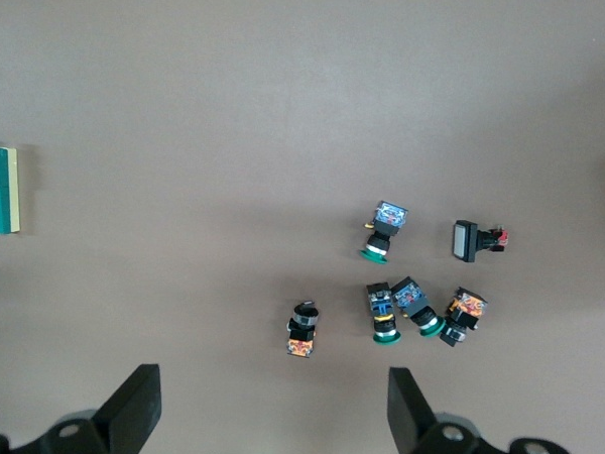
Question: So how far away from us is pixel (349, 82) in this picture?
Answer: ~50 cm.

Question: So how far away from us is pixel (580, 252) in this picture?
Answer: ~51 cm.

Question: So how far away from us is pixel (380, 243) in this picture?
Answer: ~51 cm.

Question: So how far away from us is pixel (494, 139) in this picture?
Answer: ~49 cm.

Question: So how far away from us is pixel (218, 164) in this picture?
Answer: ~53 cm.

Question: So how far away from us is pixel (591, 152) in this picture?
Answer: ~49 cm.

